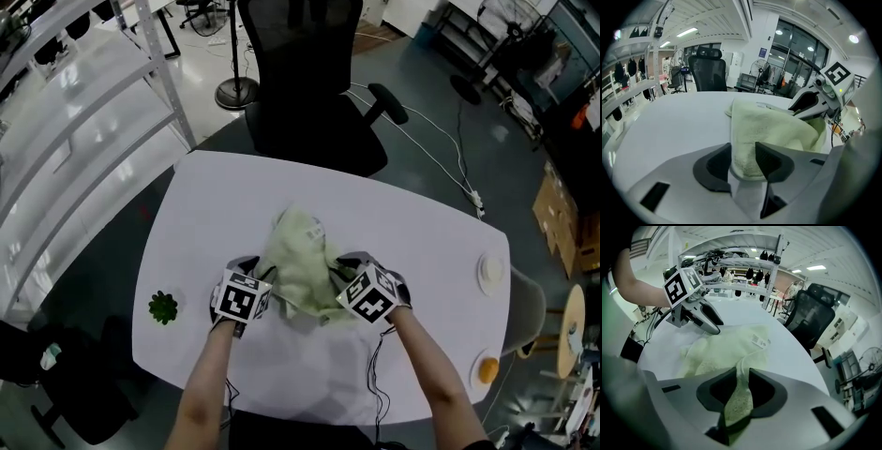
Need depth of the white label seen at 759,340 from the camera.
200 mm
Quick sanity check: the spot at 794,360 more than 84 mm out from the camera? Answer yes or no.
Yes
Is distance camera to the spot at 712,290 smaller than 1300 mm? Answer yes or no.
No
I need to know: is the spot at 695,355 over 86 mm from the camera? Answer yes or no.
Yes
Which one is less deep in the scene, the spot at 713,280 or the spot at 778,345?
The spot at 778,345
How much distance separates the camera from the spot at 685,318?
149 mm
